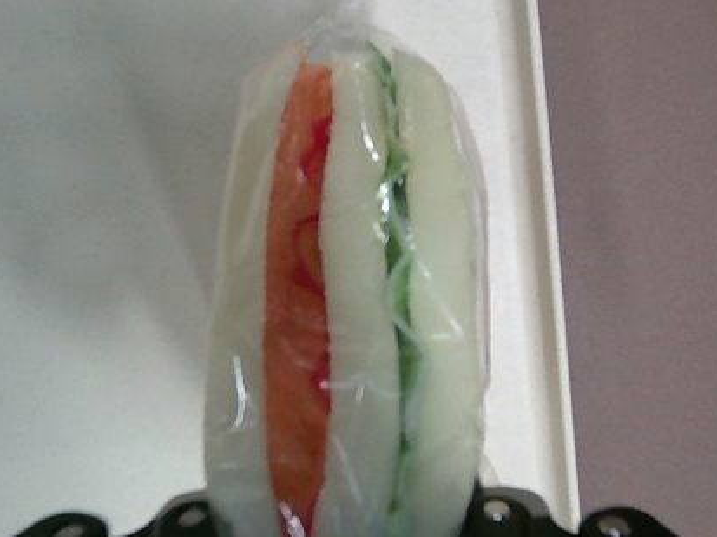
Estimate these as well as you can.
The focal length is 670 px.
point (523, 132) depth from viewpoint = 20 cm
nearer of the sandwich @ (346, 344) and the tray @ (77, 152) = the sandwich
distance from camera to point (684, 409) = 23 cm
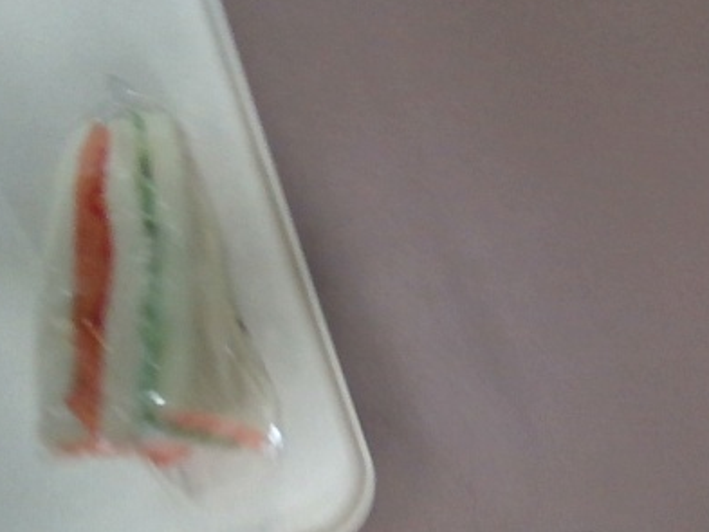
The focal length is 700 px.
the sandwich @ (147, 307) depth from viewpoint = 24 cm
nearer of point (585, 401) and point (83, 361) = point (83, 361)
distance from camera to point (136, 476) = 30 cm
